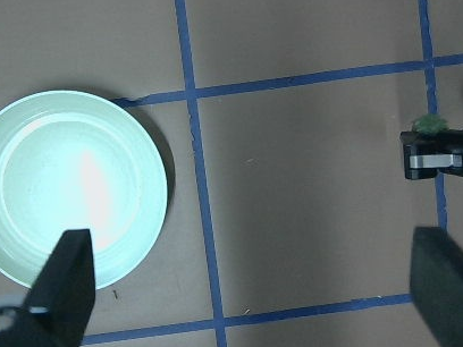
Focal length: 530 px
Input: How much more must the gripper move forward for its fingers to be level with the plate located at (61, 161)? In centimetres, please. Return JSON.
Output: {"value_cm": 34.7}
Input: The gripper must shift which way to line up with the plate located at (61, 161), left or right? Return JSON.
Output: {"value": "left"}
